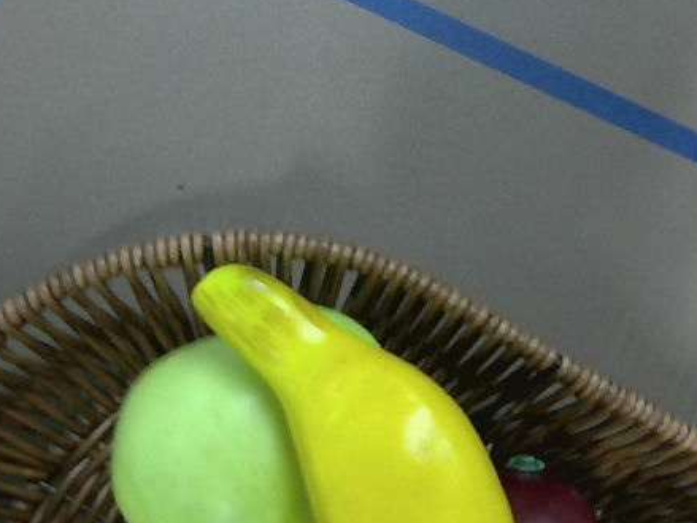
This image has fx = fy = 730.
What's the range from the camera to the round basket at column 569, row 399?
I'd say 22.1 centimetres.
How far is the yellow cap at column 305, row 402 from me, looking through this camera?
I can't find the yellow cap in this picture.
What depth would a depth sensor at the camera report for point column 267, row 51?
The camera is 24.4 centimetres from point column 267, row 51.
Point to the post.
This image doesn't seem to have a post in it.
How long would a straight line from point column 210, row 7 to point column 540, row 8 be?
Looks like 11.5 centimetres.
